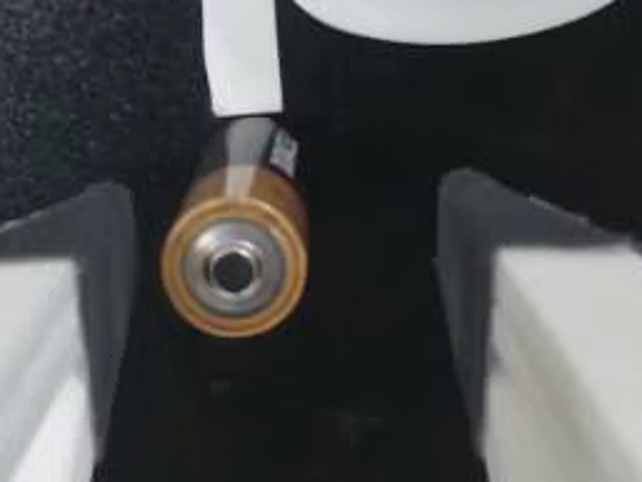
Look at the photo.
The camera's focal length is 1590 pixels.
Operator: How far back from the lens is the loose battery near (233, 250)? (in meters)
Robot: 0.149 m
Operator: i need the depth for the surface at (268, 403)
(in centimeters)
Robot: 20.1 cm
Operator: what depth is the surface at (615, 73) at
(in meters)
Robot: 0.192 m
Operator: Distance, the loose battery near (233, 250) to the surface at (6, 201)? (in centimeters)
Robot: 5.6 cm
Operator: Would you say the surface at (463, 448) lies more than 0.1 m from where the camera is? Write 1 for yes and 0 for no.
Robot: 1
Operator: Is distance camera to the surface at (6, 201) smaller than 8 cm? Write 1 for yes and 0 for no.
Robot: 0
